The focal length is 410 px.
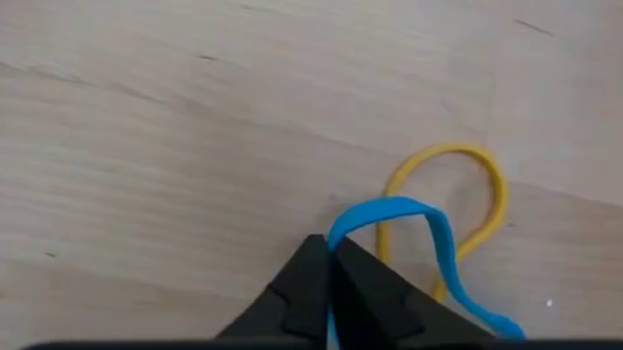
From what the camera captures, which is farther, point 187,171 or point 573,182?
point 573,182

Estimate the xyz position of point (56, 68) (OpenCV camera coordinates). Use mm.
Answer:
(-65, -27, 103)

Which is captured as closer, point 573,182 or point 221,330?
point 221,330

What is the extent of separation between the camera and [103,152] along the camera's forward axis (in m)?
0.104

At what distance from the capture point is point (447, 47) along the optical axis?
124mm

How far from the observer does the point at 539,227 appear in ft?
0.410

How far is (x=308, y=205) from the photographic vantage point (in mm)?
113

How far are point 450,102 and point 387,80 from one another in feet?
0.065

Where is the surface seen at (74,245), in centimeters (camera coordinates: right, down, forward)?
(-6.0, 1.8, 10.1)

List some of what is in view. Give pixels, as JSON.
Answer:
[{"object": "yellow band", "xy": [491, 166]}, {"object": "blue rubber band", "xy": [403, 206]}]

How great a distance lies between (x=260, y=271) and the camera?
0.109m

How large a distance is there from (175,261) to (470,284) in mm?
83

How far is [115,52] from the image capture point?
0.106 metres

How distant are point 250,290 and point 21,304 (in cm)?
5.7

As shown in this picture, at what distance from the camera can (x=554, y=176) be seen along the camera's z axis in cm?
12.7

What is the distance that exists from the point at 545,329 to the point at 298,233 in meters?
0.079

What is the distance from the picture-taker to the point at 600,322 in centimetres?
12.6
